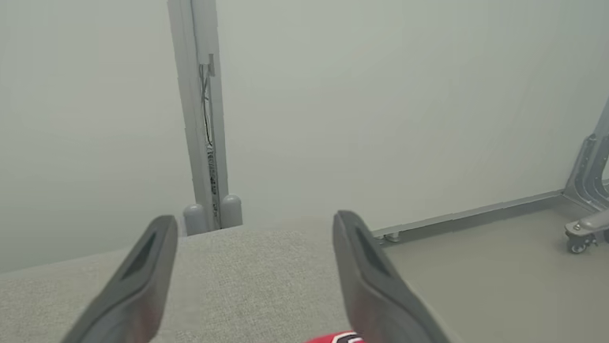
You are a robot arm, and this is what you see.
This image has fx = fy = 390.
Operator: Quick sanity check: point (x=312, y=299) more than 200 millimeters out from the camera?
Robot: Yes.
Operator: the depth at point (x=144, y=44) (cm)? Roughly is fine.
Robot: About 52 centimeters from the camera.
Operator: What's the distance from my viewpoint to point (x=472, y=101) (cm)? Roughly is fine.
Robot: Close to 79 centimeters.
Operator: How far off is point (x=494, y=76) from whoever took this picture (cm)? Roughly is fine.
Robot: Maybe 78 centimeters.
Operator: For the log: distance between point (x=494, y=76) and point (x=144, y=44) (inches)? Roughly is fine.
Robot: Estimated: 25 inches.
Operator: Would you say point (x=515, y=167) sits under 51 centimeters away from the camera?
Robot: No.
